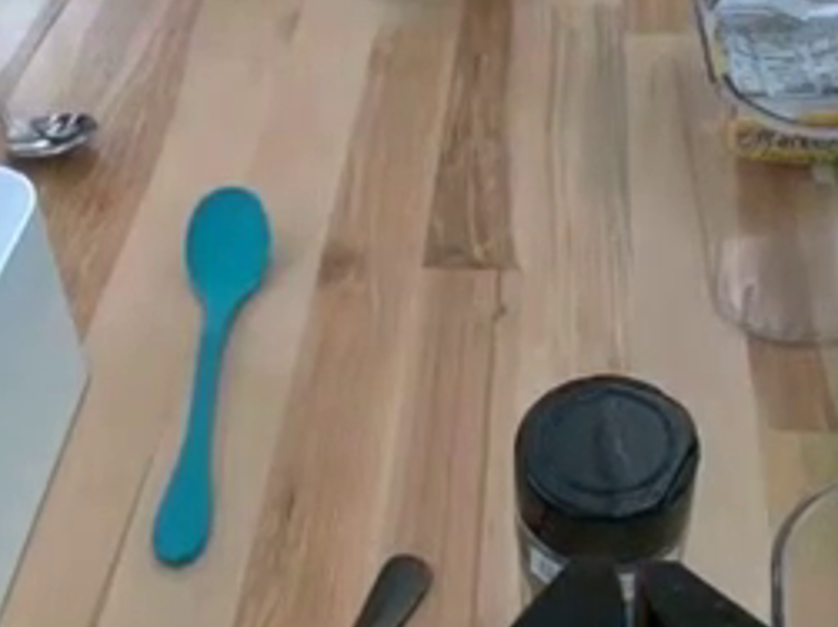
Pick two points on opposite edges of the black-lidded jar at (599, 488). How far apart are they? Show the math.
Actual size: about 4.1 cm
Edge pixels: (515, 488), (692, 488)
Apparent size = 692 - 515 = 177 px
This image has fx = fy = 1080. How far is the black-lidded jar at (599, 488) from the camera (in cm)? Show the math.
Depth = focal length * actual size / apparent size = 1080 * 4.1 / 177 = 25.0 cm
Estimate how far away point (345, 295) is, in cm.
44.7
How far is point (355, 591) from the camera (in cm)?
35.5
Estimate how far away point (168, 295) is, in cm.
44.8
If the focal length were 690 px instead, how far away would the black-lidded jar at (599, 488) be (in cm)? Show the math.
Depth = focal length * actual size / apparent size = 690 * 4.1 / 177 = 16.0 cm
